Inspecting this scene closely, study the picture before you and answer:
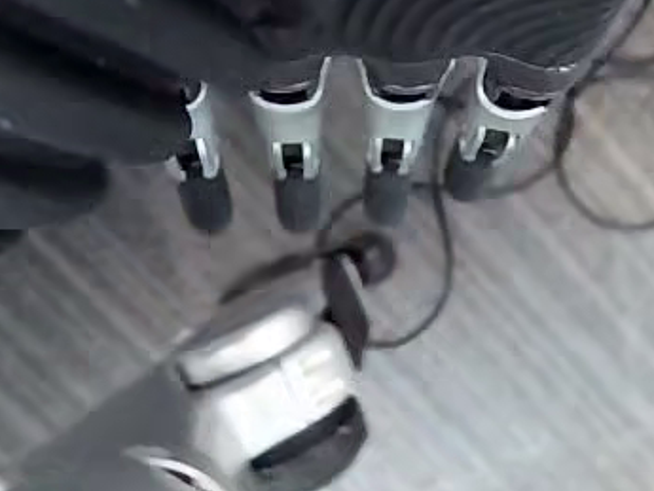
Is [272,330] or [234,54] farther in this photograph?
[272,330]

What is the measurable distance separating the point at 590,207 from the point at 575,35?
0.642m

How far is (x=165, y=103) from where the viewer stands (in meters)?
0.068

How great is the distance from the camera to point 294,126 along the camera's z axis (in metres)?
0.178

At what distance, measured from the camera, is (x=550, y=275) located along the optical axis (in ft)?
2.191

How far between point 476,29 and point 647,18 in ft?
2.235

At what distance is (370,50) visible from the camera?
0.280 feet

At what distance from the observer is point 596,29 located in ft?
0.297

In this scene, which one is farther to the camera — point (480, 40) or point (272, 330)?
point (272, 330)

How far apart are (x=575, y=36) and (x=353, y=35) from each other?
0.108ft

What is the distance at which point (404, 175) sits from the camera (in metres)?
0.221

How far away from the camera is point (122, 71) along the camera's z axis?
62mm

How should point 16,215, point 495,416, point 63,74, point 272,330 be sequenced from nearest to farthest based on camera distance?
point 63,74, point 16,215, point 272,330, point 495,416

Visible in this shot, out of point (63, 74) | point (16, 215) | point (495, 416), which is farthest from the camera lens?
point (495, 416)

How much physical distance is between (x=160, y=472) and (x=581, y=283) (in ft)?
1.975

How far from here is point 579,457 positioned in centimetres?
65.6

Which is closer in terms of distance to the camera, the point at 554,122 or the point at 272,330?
the point at 272,330

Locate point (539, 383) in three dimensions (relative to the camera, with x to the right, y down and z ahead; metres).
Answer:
(0.248, 0.162, 0.659)

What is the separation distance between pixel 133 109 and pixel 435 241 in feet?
2.024

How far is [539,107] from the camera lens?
0.138 metres

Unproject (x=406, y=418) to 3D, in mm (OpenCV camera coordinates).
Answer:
(93, 201, 648)

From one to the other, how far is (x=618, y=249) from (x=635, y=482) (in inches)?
11.02

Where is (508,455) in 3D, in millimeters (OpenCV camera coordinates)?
(215, 248, 651)
